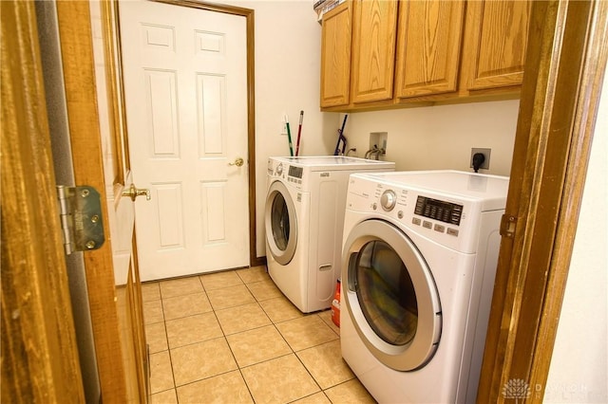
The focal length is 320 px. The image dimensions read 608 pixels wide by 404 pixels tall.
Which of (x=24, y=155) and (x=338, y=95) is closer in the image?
(x=24, y=155)

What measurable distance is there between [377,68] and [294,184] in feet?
2.85

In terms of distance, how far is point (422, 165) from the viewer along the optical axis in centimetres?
209

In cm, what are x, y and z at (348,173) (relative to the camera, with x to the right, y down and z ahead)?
(27, -18, 200)

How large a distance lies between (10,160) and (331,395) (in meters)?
1.52

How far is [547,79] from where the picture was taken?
0.67m

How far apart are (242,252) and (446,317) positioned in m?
2.01

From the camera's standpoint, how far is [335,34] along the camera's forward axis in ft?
7.75

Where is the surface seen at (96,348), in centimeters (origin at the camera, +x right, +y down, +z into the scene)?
(-28, 20, 43)

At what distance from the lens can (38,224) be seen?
1.10 ft

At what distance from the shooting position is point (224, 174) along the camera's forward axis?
8.50 ft

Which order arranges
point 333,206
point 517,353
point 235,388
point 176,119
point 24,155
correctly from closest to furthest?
point 24,155 → point 517,353 → point 235,388 → point 333,206 → point 176,119

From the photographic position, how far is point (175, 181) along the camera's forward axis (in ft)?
8.04

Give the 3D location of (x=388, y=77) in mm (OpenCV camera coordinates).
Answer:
(491, -729, 1879)

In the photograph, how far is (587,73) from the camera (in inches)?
25.0

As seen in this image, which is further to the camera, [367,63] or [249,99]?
[249,99]

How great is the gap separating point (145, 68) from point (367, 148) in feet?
5.66

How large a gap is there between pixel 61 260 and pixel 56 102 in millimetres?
180

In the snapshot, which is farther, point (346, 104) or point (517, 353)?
point (346, 104)

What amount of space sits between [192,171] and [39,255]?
225cm

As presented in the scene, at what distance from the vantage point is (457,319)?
3.31 ft

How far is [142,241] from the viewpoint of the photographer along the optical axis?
2418 mm

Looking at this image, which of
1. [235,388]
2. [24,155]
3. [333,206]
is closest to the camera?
[24,155]
